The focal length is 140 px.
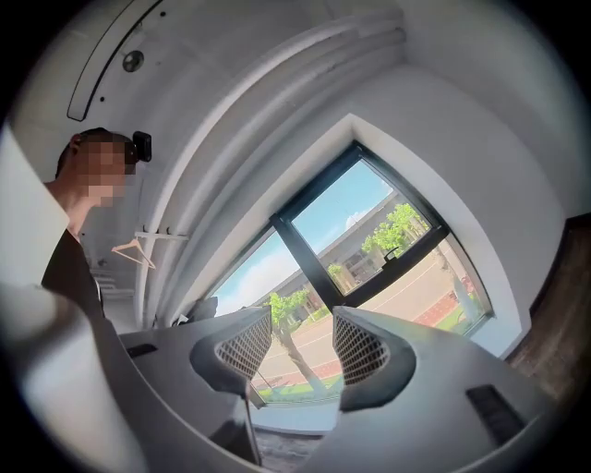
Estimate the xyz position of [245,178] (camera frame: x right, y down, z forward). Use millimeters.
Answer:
(-390, -447, 937)

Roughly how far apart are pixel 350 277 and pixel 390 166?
0.808 meters

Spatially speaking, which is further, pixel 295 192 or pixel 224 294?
pixel 224 294

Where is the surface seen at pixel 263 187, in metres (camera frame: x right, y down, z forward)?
(-0.226, -0.342, 0.860)

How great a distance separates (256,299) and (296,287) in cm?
47.7

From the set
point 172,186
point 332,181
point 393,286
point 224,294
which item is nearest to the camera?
point 172,186

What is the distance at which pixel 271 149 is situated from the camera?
2.802 ft

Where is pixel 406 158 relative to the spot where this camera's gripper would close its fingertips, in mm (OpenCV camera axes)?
(586, -488, 464)

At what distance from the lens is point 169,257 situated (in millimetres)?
990

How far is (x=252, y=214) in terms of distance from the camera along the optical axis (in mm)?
952

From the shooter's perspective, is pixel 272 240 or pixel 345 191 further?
pixel 272 240

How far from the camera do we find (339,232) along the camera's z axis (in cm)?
98.6

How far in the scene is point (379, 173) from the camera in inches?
33.53

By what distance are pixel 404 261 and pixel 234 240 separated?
1.231 metres

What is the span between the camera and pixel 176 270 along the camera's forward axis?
1.223m

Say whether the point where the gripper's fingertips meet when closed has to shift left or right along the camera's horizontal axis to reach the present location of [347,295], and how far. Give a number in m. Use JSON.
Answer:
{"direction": "right", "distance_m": 0.337}

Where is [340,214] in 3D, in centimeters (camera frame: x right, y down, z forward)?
(30.7, -18.2, 98.8)

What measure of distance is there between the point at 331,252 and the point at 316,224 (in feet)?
0.808

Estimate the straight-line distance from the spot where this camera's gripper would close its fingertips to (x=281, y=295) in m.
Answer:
1.105

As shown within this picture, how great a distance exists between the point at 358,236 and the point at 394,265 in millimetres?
304

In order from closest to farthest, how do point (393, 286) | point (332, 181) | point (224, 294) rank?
point (393, 286) < point (332, 181) < point (224, 294)

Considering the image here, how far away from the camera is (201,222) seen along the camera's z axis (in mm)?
997

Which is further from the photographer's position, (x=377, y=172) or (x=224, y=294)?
(x=224, y=294)

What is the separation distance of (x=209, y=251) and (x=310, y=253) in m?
0.855

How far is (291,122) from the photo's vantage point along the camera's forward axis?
2.468 feet

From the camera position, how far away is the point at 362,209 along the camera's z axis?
92.9 cm

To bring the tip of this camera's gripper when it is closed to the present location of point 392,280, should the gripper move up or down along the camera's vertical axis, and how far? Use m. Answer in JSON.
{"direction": "down", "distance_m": 0.204}
